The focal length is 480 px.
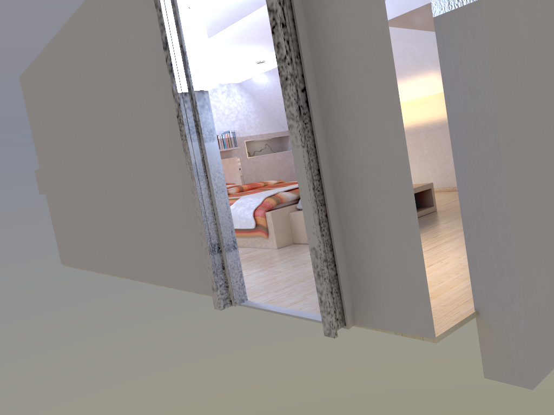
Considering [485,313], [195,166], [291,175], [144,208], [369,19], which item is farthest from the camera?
[291,175]

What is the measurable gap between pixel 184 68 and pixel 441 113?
4.49 metres

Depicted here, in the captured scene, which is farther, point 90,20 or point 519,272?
point 90,20

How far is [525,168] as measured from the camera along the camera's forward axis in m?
2.08

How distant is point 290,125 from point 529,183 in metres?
1.08

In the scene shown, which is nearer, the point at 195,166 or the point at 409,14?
the point at 195,166

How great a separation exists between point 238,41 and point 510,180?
4774 millimetres

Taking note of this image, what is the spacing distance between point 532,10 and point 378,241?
1.27 metres

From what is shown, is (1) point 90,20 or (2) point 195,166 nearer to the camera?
(2) point 195,166

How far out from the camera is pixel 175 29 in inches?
109

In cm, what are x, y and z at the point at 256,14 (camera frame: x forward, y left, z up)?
(510, 22, 205)

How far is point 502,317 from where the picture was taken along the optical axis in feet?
6.86

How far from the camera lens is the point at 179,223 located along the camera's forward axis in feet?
11.4

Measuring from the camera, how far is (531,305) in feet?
6.79

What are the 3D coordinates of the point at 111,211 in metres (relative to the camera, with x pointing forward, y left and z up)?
(4.45, 1.54, -0.04)

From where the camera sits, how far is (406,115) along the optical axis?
6770 millimetres

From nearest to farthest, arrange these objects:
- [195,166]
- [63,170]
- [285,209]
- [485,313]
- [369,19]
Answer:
[369,19] < [485,313] < [195,166] < [285,209] < [63,170]

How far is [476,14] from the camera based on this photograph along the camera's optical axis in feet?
6.29

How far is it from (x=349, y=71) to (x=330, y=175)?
474mm

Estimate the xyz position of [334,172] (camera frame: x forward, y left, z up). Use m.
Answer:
(2.20, -0.26, 0.16)

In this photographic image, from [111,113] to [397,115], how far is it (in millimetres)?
2850

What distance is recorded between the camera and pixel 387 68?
187 cm

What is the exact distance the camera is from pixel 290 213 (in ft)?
15.1
